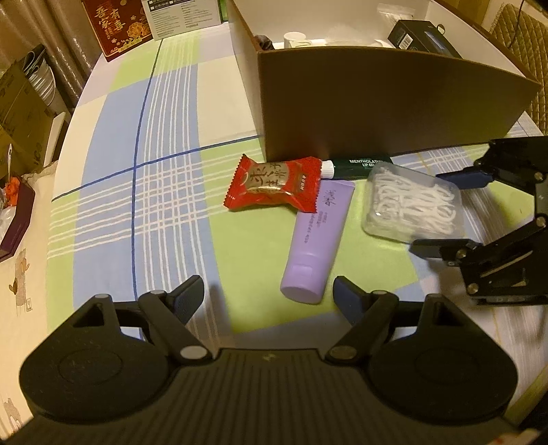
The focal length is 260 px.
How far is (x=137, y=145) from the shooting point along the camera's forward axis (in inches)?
9.63

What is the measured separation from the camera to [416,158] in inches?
8.75

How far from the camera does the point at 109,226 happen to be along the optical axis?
205 mm

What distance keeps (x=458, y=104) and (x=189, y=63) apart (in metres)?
0.340

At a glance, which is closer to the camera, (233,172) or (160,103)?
(233,172)

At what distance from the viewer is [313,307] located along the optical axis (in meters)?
0.170

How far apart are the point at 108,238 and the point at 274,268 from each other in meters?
0.153

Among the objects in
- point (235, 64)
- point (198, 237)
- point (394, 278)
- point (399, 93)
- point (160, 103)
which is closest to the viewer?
point (399, 93)

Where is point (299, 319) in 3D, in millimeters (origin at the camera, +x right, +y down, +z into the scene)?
(21, 70, 167)

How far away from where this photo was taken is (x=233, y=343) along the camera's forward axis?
16.2cm

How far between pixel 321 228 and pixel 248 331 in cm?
8.7

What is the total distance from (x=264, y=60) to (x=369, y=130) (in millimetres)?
107

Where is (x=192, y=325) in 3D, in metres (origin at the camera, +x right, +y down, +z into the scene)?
(-0.055, 0.078, 0.167)

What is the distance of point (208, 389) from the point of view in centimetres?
4.7

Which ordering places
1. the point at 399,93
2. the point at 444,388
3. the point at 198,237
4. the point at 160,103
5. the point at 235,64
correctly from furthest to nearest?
the point at 235,64, the point at 160,103, the point at 198,237, the point at 399,93, the point at 444,388

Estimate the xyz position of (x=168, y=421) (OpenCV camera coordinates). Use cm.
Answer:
(-2.0, 4.0, 3.6)

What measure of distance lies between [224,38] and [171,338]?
1.402 ft

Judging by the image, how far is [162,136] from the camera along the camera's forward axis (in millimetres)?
247

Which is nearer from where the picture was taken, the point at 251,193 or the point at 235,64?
the point at 251,193

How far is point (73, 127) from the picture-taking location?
0.271 metres

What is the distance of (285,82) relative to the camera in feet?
0.430

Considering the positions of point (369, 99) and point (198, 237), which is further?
point (198, 237)

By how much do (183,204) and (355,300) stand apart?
16.0 centimetres
